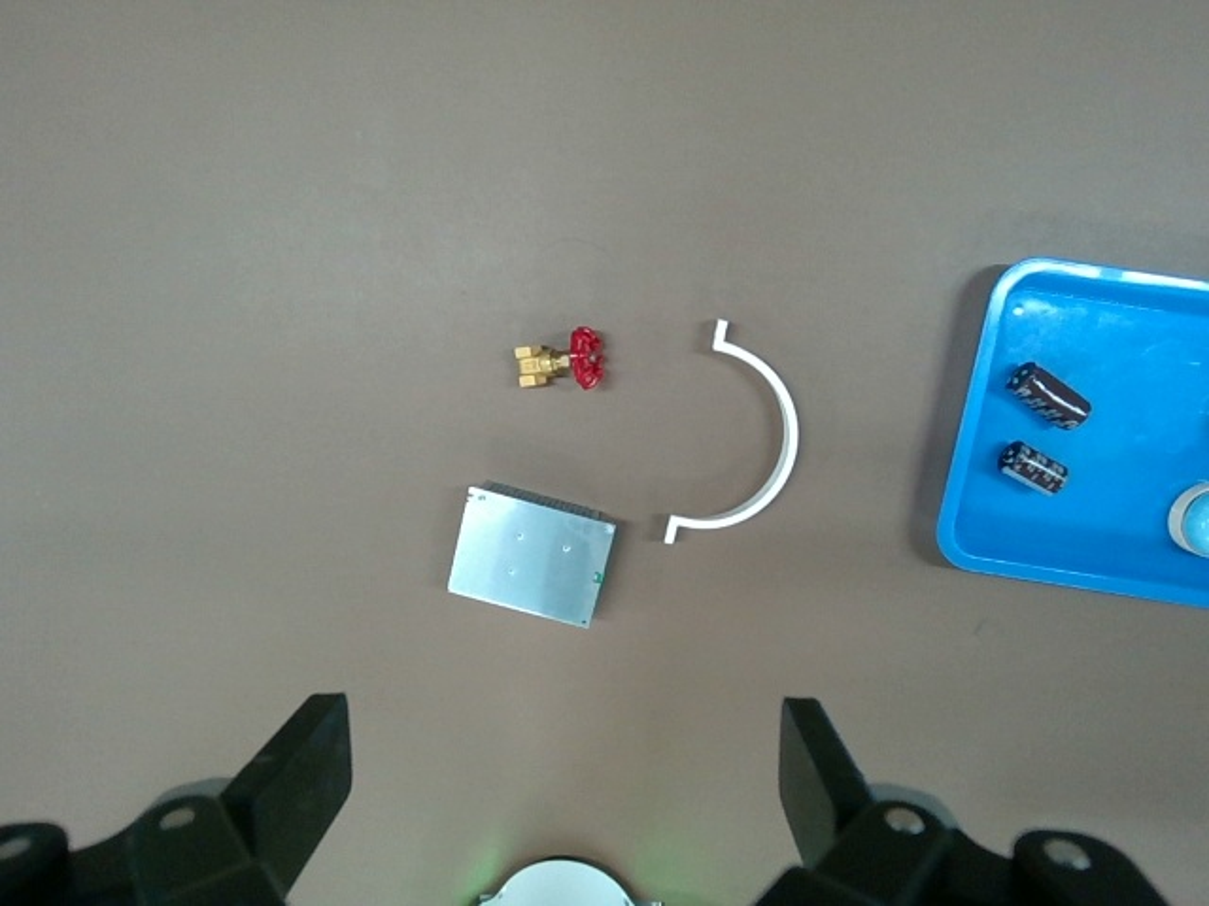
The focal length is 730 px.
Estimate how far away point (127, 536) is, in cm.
69.4
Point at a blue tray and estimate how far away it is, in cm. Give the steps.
Location: (1123, 335)
Opposite edges: (1069, 586), (1119, 269)
Size in the image = sqrt((1119 - 1069)^2 + (586 - 269)^2) = 321 px
True size: about 26.4 cm
Depth = focal length * true size / size in the image = 730 * 26.4 / 321 = 60.0 cm
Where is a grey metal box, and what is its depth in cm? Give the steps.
Location: (531, 555)
Opposite edges: (459, 533), (605, 572)
Size in the image = sqrt((605 - 459)^2 + (572 - 533)^2) = 151 px
True size: about 13.1 cm
Depth = focal length * true size / size in the image = 730 * 13.1 / 151 = 63.3 cm
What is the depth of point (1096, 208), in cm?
59.7
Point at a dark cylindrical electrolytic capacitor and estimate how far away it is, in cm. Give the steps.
Location: (1051, 397)
Opposite edges: (1014, 370), (1082, 421)
Size in the image = sqrt((1082 - 1014)^2 + (421 - 370)^2) = 85 px
True size: about 6.7 cm
Depth = focal length * true size / size in the image = 730 * 6.7 / 85 = 57.5 cm
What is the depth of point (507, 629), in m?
0.69
